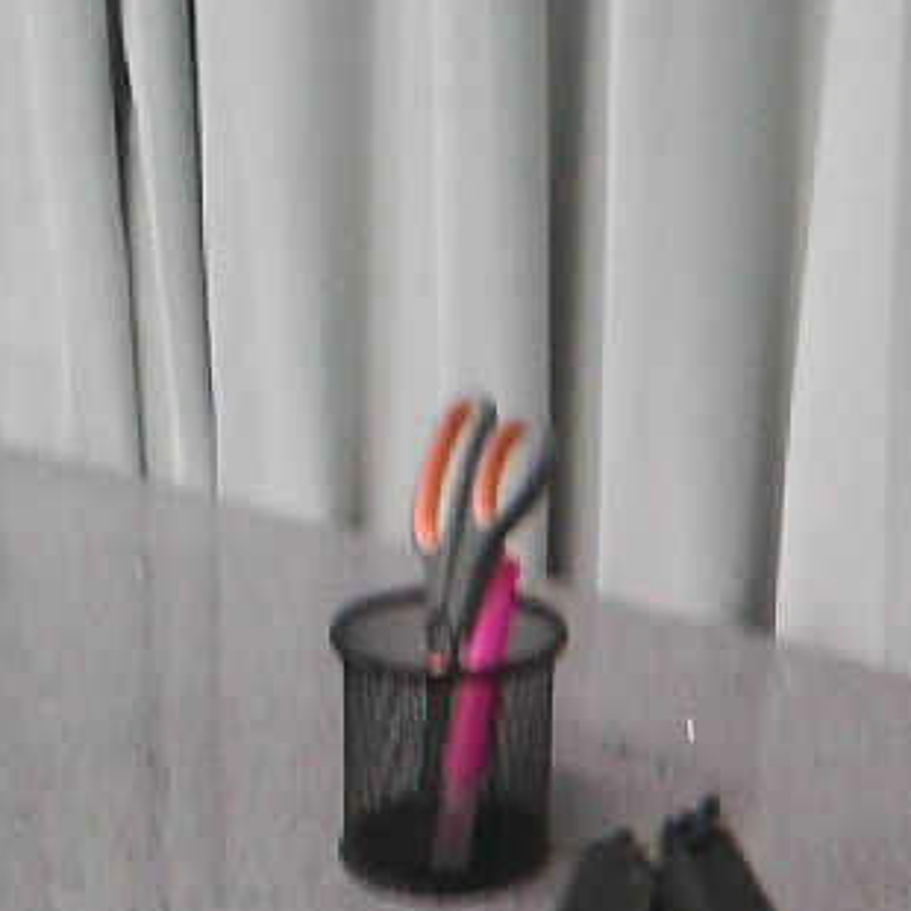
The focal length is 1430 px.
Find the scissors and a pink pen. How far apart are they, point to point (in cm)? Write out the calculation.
Scissors: pixel (468, 506), depth: about 55.4 cm
Pink pen: pixel (477, 709), depth: about 51.4 cm
Offset across the image: about 7.4 cm
Depth offset = 55.4 - 51.4 = 4.0 cm
Straight-line distance = sqrt(offset across the image^2 + depth offset^2) = sqrt(7.4^2 + 4.0^2) = 8.4 cm
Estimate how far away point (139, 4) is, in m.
0.91
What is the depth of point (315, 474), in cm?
95.0
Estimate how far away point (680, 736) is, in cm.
68.0
